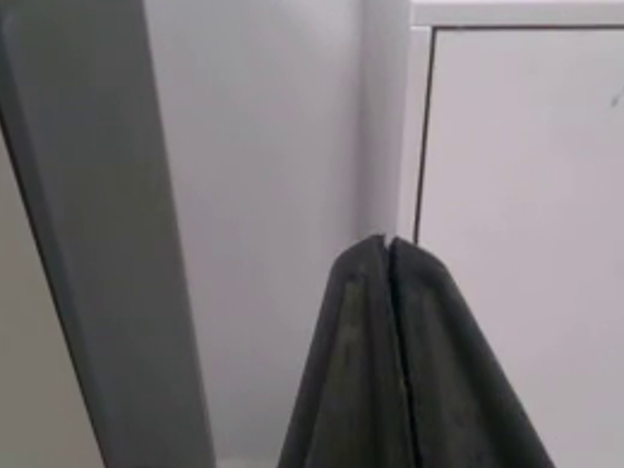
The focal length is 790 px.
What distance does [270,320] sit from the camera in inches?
26.69

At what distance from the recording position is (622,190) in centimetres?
32.5

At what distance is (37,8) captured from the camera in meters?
0.323

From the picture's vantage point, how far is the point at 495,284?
0.354 m

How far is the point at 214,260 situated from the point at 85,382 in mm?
261

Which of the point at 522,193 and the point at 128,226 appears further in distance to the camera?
the point at 128,226

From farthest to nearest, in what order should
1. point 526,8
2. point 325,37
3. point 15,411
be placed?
point 325,37
point 15,411
point 526,8

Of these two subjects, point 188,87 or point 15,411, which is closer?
point 15,411

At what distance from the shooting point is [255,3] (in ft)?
1.706

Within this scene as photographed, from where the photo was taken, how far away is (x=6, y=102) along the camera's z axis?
30.0 cm

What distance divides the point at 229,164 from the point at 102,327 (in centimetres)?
21.5

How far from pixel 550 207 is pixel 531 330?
0.071 meters

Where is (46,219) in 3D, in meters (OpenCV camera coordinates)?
(-0.113, -0.006, 0.333)

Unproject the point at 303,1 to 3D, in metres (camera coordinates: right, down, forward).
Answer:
(-0.006, -0.149, 0.517)

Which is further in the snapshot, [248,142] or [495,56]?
[248,142]

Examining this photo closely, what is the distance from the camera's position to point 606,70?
29.4 centimetres

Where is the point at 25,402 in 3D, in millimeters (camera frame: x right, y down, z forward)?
(-149, 87, 399)

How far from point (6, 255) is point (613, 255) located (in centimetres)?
26.7

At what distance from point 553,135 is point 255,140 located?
30.2cm

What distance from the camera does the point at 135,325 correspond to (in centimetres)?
47.7

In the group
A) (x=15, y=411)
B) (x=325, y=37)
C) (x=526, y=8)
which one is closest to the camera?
(x=526, y=8)

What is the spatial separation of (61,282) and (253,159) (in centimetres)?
25.5

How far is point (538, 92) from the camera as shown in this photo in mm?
299
